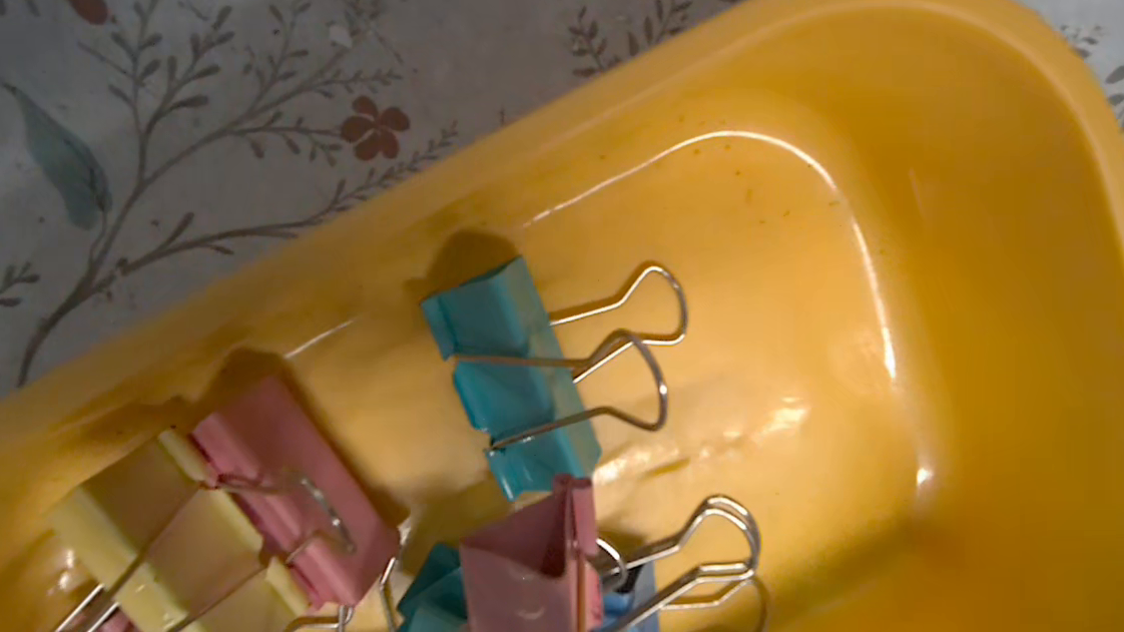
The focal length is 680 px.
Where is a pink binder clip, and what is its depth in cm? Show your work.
Position in the image: (273, 458)
Edge pixels: (230, 404), (368, 590)
Size in pixels = √((368 − 230)² + (590 − 404)²) = 232 px
True size ≈ 5.0 cm
Depth = focal length × true size ÷ size in pixels = 680 × 5.0 ÷ 232 = 14.7 cm
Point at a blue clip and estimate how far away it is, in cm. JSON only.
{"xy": [514, 375], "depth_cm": 15.3}
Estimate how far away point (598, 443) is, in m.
0.17
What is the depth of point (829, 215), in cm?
16.7
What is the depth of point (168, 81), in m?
0.15
